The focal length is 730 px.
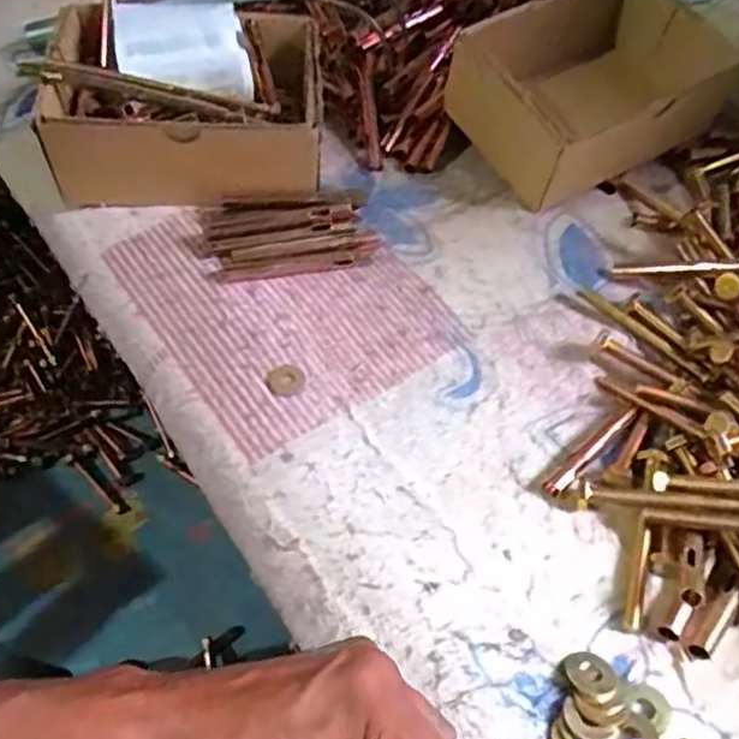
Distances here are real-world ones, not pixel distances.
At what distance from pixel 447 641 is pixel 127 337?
0.28 meters

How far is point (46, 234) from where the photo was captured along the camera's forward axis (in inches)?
20.74

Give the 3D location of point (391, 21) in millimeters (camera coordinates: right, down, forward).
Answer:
(18, -291, 611)

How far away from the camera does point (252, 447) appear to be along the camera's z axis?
41.3 centimetres

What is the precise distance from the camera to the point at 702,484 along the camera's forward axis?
15.44 inches

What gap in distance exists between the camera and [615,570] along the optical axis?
388 millimetres

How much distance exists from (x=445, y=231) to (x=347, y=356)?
138 millimetres

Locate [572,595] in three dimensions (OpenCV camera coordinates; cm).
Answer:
(10.6, 11.8, 37.8)

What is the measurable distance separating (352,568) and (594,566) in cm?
13.1

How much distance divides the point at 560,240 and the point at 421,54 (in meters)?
0.21

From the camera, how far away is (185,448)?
1.392 feet

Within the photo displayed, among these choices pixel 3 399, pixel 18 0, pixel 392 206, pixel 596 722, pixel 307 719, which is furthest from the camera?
pixel 3 399

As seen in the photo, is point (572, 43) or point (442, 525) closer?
point (442, 525)

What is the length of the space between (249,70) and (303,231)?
0.12 meters

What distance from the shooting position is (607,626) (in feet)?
1.21

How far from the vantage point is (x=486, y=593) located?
0.37 m

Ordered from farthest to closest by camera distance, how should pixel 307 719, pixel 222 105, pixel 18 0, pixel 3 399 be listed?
pixel 3 399
pixel 18 0
pixel 222 105
pixel 307 719

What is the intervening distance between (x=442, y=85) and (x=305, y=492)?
0.37 metres

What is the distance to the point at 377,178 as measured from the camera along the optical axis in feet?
1.89

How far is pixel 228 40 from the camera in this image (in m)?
0.50

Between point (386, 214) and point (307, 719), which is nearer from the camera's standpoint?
point (307, 719)

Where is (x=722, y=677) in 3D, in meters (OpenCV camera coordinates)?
(0.175, 0.152, 0.357)
